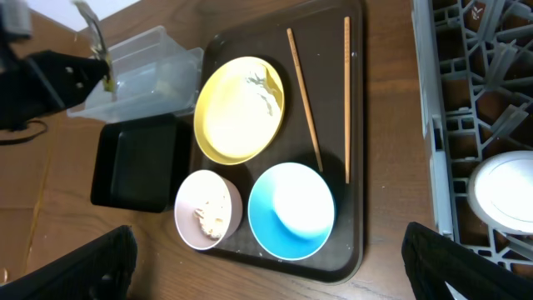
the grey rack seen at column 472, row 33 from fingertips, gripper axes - 22cm right, then 6cm up, then 25cm forward
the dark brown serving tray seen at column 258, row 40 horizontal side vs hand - left
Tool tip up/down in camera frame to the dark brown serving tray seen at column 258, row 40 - up
